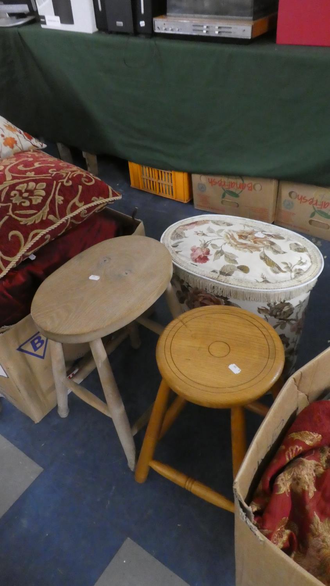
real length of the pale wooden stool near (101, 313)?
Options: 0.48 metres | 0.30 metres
0.48 metres
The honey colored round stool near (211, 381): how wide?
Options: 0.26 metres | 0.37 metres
0.26 metres
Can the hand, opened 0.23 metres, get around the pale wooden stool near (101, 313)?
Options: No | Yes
No
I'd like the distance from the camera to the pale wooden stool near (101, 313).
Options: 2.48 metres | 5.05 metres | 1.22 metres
1.22 metres
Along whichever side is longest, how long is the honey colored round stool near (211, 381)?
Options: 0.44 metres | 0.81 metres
0.44 metres
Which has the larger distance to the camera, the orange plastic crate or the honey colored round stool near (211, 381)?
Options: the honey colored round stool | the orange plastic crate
the orange plastic crate
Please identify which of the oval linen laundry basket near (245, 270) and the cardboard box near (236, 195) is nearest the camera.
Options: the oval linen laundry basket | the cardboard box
the oval linen laundry basket
